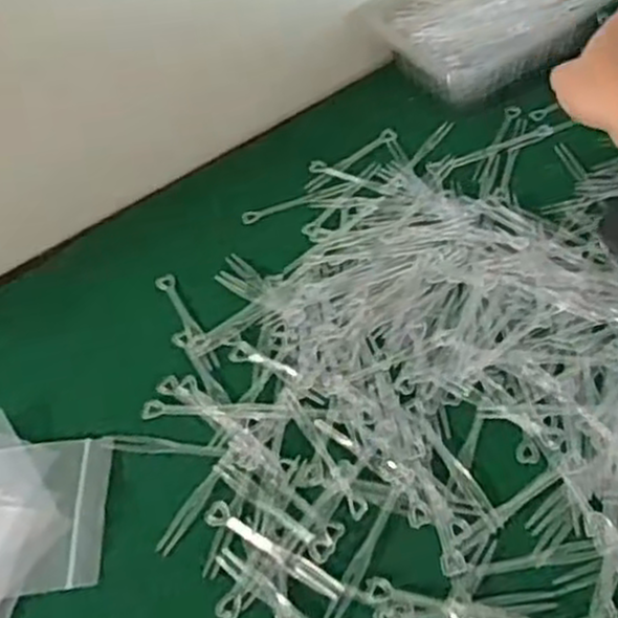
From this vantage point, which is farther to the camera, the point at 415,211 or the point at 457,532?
the point at 415,211

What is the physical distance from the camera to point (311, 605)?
1.356 ft

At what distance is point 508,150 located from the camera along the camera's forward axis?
57.3 cm

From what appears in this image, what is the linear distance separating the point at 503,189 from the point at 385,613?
0.290 m

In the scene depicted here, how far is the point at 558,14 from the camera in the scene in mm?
578

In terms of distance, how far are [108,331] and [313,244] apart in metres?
0.143

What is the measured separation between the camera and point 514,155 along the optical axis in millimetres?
568

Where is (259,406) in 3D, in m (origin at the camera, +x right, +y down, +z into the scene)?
(-0.028, 0.056, 0.484)

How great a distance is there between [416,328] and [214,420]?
0.131m

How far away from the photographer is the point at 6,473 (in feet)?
1.571

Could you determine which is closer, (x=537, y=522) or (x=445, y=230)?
(x=537, y=522)

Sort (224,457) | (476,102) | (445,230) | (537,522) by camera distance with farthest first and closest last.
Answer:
(476,102)
(445,230)
(224,457)
(537,522)

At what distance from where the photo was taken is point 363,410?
0.469m

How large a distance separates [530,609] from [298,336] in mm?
202

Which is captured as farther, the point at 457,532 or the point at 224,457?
the point at 224,457

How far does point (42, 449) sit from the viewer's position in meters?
0.486

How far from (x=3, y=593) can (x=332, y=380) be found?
198mm

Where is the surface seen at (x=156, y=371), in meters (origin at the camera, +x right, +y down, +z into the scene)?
(-0.092, 0.037, 0.513)

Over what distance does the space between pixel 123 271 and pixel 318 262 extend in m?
0.134

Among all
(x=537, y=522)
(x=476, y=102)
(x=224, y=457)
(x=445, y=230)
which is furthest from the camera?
(x=476, y=102)

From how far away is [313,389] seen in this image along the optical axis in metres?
0.481

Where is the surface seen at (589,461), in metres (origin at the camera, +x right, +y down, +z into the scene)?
(0.150, 0.081, 0.424)

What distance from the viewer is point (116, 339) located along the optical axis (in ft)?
1.740
